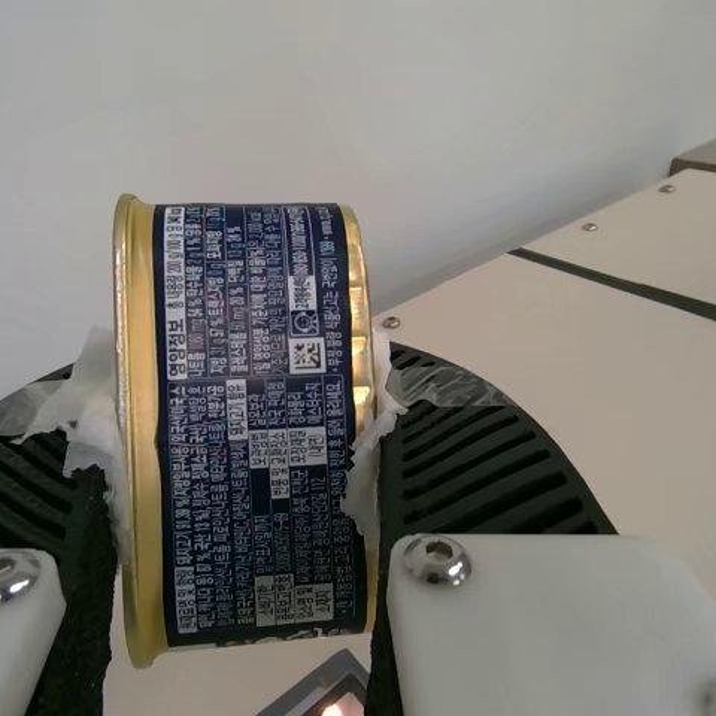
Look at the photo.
Could you tell me whether the can would fit into a gap 0.02 m wide? Reply YES or NO.
NO
In the real world, how long is the can (m)? Tell me briefly.
Judging from the image, the can is about 0.077 m long.
What's the camera's distance to the can (m)? Tell me briefly.
The can sits 0.100 m from the camera.
